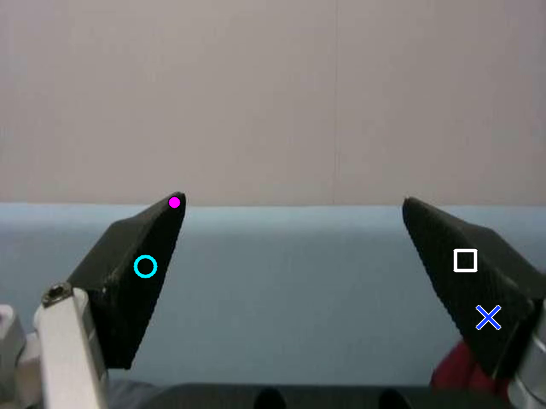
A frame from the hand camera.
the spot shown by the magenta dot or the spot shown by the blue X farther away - the spot shown by the magenta dot
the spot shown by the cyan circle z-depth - 8.8 cm
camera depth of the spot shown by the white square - 8.7 cm
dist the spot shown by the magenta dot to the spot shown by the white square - 10.4 cm
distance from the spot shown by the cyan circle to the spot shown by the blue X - 10.3 cm
